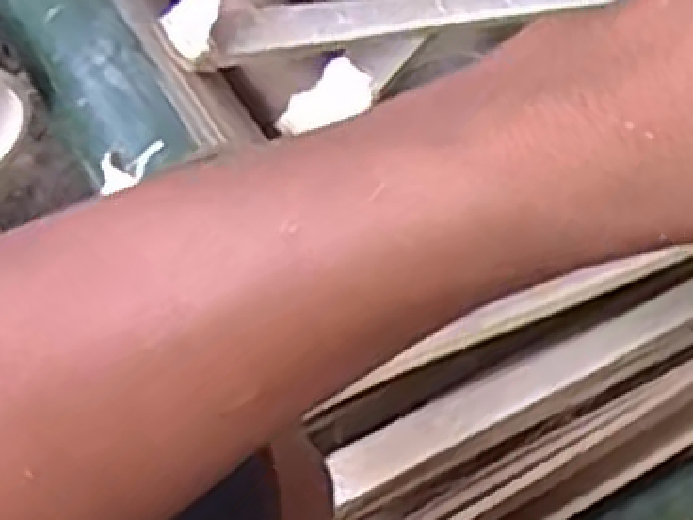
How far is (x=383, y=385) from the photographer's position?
2.201 ft

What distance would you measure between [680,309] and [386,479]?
22.8 cm

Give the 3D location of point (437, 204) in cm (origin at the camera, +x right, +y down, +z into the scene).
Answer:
(1.6, -1.0, 20.9)

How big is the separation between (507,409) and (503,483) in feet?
0.136

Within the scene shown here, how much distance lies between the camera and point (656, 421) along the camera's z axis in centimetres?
68.5

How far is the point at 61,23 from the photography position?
0.792m

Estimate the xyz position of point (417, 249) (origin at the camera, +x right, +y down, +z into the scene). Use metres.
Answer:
(0.013, -0.002, 0.212)

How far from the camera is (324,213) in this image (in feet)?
0.713

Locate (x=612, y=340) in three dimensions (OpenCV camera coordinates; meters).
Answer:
(0.161, 0.048, 0.709)

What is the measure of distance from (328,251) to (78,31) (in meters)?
0.610

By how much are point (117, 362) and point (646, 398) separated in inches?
20.02

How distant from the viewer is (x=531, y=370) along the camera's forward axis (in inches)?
27.14

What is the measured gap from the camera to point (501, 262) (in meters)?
0.211

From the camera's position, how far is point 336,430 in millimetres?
667

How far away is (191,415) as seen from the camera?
0.241m

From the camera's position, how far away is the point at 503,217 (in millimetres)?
207

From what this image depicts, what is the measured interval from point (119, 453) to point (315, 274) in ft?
0.202
